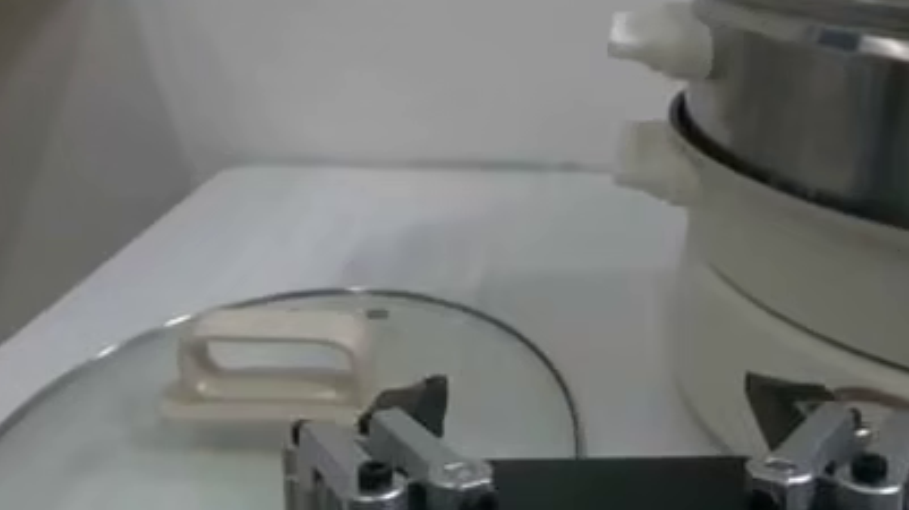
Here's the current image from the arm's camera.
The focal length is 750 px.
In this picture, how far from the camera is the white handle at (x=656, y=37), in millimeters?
Estimated at 326 mm.
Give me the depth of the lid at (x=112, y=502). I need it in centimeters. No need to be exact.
The depth is 33 cm.
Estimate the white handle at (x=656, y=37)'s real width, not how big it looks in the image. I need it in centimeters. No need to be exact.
It measures about 4 cm.
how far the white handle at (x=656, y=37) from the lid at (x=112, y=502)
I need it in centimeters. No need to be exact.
The distance is about 32 cm.
